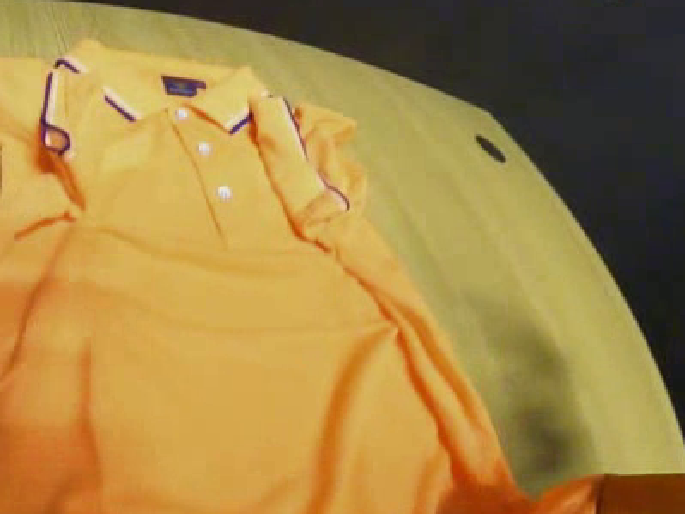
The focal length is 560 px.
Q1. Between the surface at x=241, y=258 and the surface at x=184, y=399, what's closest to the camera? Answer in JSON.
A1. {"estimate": "surface at x=184, y=399"}

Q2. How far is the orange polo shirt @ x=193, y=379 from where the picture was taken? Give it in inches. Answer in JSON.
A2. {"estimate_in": 9.7}

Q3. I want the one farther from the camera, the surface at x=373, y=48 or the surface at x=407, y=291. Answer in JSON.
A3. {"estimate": "surface at x=373, y=48"}

